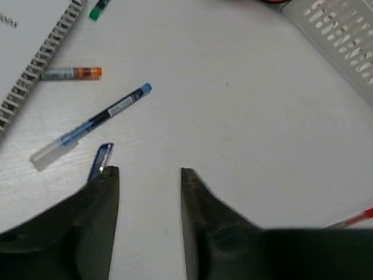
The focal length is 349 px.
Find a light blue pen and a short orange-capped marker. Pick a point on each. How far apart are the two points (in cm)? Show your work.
Light blue pen: at (93, 126), depth ≈ 33.4 cm
Short orange-capped marker: at (72, 73), depth ≈ 33.6 cm
Difference in the image plane ≈ 5.6 cm
Depth difference = 33.6 - 33.4 = 0.2 cm
Straight-line distance = √(difference in the image plane² + depth difference²) = √(5.6² + 0.2²) = 5.6 cm
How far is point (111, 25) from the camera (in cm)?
37.6
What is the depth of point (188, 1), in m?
0.428
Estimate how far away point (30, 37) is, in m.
0.331
